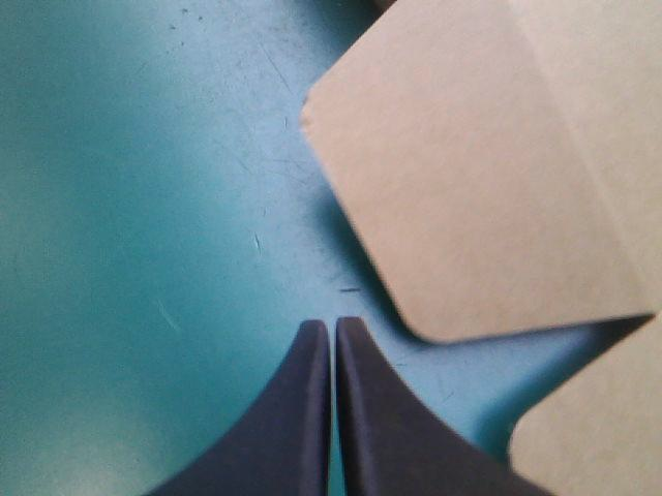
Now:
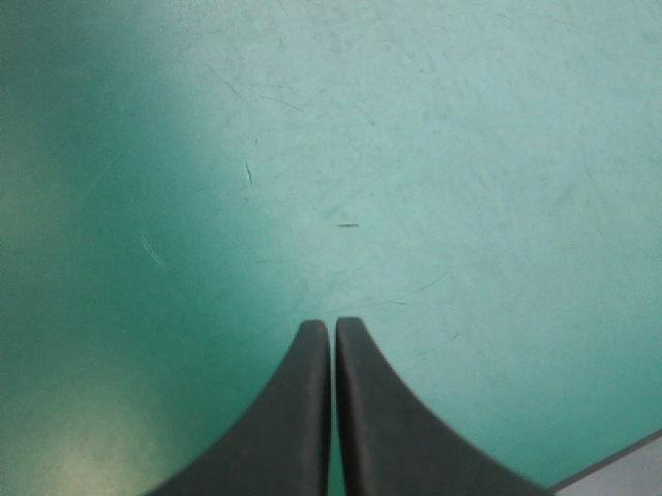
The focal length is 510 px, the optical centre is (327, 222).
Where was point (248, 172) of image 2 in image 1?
[257, 241]
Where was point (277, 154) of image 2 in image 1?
[283, 224]
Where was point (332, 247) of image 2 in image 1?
[335, 311]
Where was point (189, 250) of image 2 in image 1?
[203, 316]
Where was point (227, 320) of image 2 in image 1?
[237, 383]
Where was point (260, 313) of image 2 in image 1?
[268, 376]
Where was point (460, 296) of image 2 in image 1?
[454, 357]
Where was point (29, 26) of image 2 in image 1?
[55, 106]
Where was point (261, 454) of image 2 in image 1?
on the gripper
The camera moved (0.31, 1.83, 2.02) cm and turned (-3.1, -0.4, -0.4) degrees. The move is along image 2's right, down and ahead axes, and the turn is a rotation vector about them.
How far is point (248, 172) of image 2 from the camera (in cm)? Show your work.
Match in image 1: (257, 241)
Lens distortion: small
Corrected for the turn = (257, 241) rotated by (3.1, 0.4, 0.4) degrees = (261, 213)
Parallax in y = 213 - 172 = 41 px
Pixels from centre = 213 - 222 = -9 px
Depth = (focal length * move down - pixels from centre * move ahead) / parallax = (510 * 1.83 - (-9) * 2.02) / 41 = (933.3 - (-18.18)) / 41 = 951.48 / 41 = 23.2 cm
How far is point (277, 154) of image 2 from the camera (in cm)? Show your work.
Match in image 1: (283, 224)
Lens distortion: small
Corrected for the turn = (283, 224) rotated by (3.1, 0.4, 0.4) degrees = (287, 196)
Parallax in y = 196 - 154 = 42 px
Pixels from centre = 196 - 222 = -26 px
Depth = (focal length * move down - pixels from centre * move ahead) / parallax = (510 * 1.83 - (-26) * 2.02) / 42 = (933.3 - (-52.52)) / 42 = 985.82 / 42 = 23.5 cm
